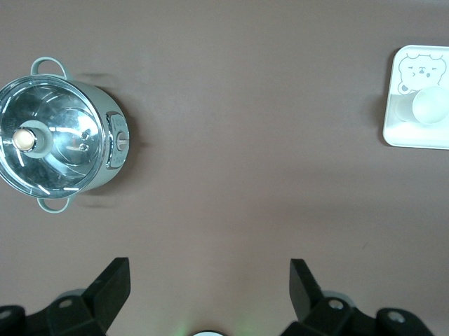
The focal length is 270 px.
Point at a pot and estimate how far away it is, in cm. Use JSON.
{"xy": [59, 135], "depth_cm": 58.7}
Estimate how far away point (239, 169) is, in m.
0.66
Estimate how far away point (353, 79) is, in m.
0.61
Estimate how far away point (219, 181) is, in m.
0.66
